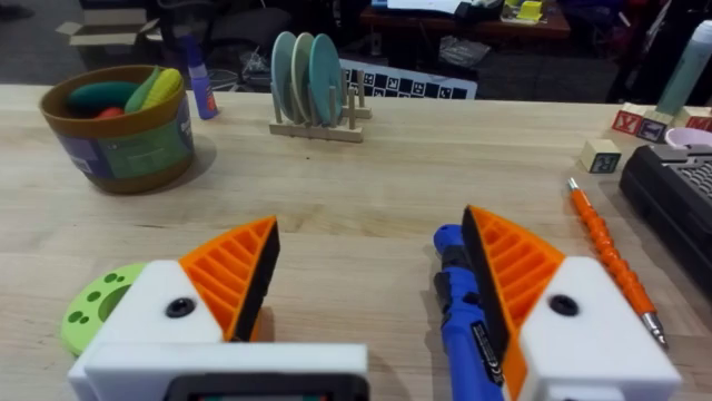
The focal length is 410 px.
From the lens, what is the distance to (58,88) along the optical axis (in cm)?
44.5

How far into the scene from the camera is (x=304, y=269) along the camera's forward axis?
1.226 feet

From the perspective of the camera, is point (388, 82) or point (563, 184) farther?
point (388, 82)

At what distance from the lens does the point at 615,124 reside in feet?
1.89

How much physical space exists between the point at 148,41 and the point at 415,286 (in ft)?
10.28

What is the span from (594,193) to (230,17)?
7.237 ft

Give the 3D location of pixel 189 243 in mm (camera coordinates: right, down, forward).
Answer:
(-168, 48, 398)

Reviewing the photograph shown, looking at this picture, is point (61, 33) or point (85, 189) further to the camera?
point (61, 33)

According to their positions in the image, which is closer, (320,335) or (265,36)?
(320,335)

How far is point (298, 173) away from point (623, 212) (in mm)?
365

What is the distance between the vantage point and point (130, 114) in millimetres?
396

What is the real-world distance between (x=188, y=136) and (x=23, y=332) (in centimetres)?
24.3

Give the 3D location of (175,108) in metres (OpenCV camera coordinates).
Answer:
(-0.198, -0.092, 0.433)

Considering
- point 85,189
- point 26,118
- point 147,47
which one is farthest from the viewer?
point 147,47

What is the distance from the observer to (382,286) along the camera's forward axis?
359 mm

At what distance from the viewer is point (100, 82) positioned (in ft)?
1.55

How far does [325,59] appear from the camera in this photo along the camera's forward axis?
1.691 feet

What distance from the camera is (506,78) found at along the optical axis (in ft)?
8.53

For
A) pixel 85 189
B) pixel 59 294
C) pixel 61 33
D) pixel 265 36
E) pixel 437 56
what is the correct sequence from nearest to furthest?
1. pixel 59 294
2. pixel 85 189
3. pixel 437 56
4. pixel 265 36
5. pixel 61 33

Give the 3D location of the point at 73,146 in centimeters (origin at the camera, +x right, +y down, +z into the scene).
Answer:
(-28.9, -4.9, 40.8)

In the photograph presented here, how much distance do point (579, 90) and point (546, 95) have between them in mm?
230

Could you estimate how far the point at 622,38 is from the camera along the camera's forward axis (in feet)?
9.05

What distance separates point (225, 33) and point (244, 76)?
0.47m
